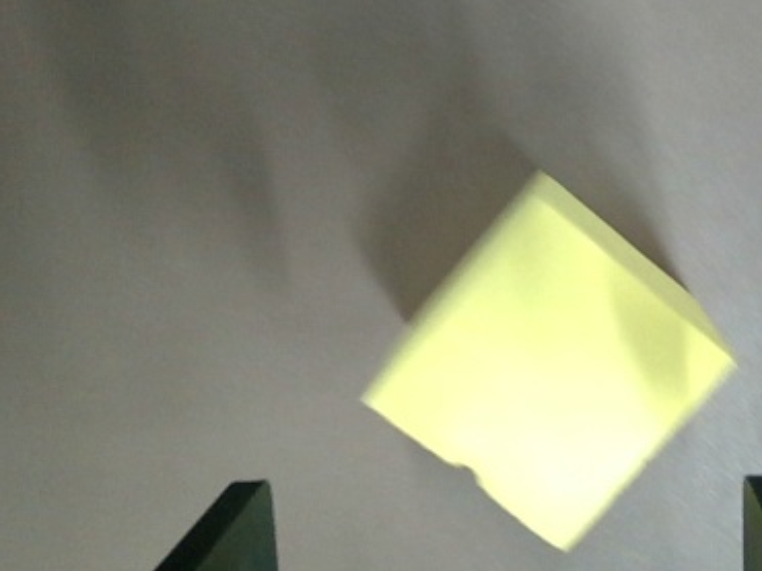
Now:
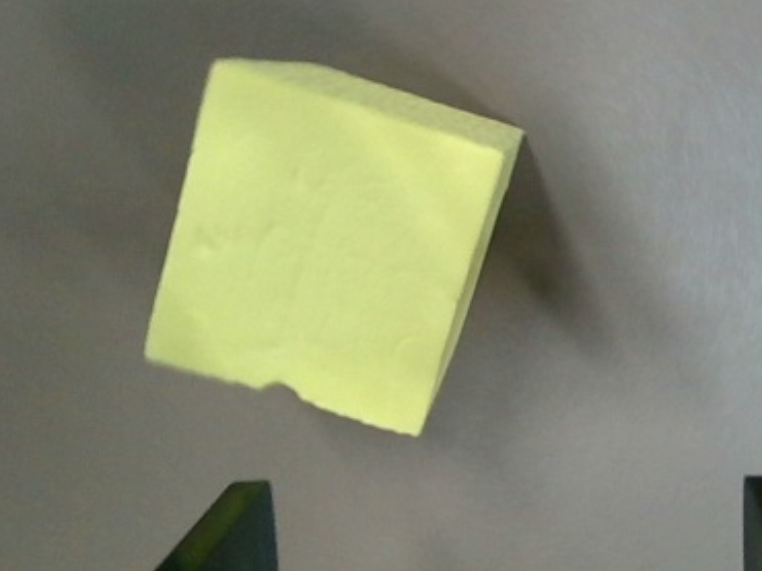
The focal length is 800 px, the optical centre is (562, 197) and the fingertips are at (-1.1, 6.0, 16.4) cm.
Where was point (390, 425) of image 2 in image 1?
[547, 538]
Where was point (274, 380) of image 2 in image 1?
[464, 464]
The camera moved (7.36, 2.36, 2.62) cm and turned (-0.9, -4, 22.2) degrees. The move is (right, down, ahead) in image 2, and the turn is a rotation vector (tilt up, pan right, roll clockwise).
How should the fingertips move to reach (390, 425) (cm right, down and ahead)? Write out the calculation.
Match in image 1: (547, 538)
Lens distortion: small
With the camera's turn undone = (547, 538) rotated by (0.9, 4, -22.2) degrees = (729, 496)
Parallax in x = 729 - 390 = 339 px
Pixels from centre = 729 - 562 = 167 px
Depth = (focal length * move right - pixels from centre * move ahead) / parallax = (800 * 7.36 - 167 * 2.62) / 339 = (5888 - 437.54) / 339 = 5450.46 / 339 = 16.1 cm
Right of the camera = (x - centre x) * depth / focal length = (390 - 562) * 16.1 / 800 = -3.5 cm
Down from the camera = (y - centre y) * depth / focal length = (425 - 197) * 16.1 / 800 = 4.6 cm
Offset = (right, down, depth) - fingertips = (-3.5, 4.6, 16.1) - (-1.1, 6.0, 16.4) = (-2.4, -1.4, -0.3) cm
Would closing now pinch that exact spot? maybe
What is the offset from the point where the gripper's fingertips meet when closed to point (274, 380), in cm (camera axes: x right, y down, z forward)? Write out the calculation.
Match in image 1: (464, 464)
Lens distortion: small
With the camera's turn undone = (464, 464) rotated by (0.9, 4, -22.2) degrees = (624, 456)
Parallax in x = 624 - 274 = 350 px
Pixels from centre = 624 - 562 = 62 px
Depth = (focal length * move right - pixels from centre * move ahead) / parallax = (800 * 7.36 - 62 * 2.62) / 350 = (5888 - 162.44) / 350 = 5725.56 / 350 = 16.4 cm
Right of the camera = (x - centre x) * depth / focal length = (274 - 562) * 16.4 / 800 = -5.9 cm
Down from the camera = (y - centre y) * depth / focal length = (380 - 197) * 16.4 / 800 = 3.8 cm
Offset = (right, down, depth) - fingertips = (-5.9, 3.8, 16.4) - (-1.1, 6.0, 16.4) = (-4.8, -2.2, 0.0) cm
Would closing now pinch that exact spot? no
